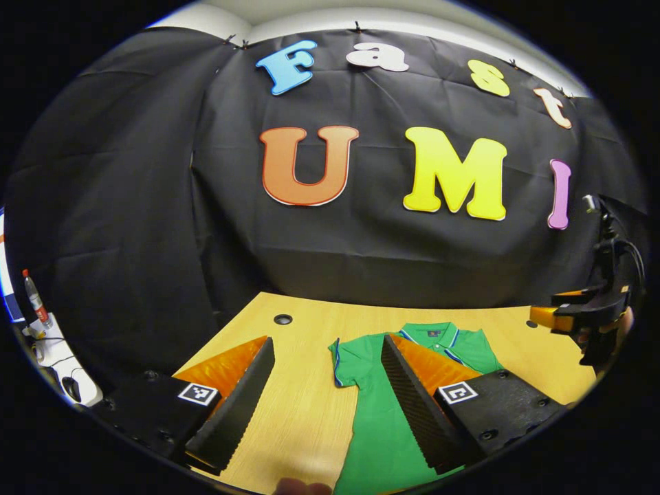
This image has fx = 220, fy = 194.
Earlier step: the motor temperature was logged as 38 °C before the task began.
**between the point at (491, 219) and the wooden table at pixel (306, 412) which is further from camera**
the point at (491, 219)

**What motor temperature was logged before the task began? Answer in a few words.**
38 °C

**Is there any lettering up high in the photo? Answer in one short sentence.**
Yes, there are large letters up high.

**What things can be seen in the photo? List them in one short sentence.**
There is a green collared shirt, a wooden table, a black cloth backdrop, colourful letters, grippers and a bottle with a red cap.

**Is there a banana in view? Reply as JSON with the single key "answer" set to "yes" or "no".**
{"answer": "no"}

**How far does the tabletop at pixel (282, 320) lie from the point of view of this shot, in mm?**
about 548 mm

